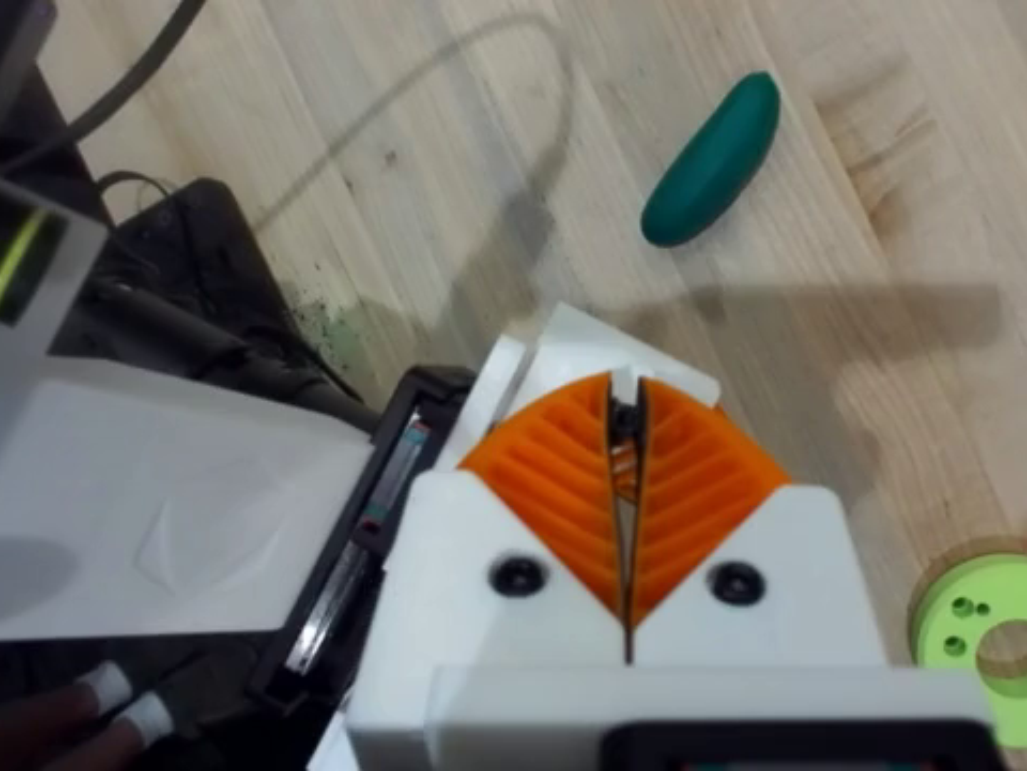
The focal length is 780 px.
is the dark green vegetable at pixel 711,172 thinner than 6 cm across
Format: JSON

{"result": true}

